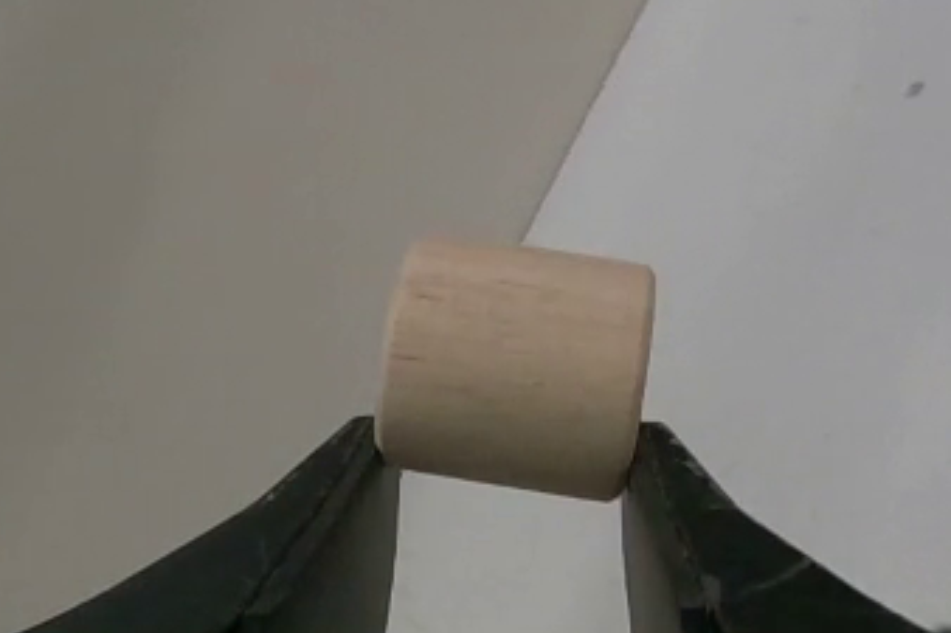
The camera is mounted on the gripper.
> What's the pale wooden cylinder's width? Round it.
3 centimetres
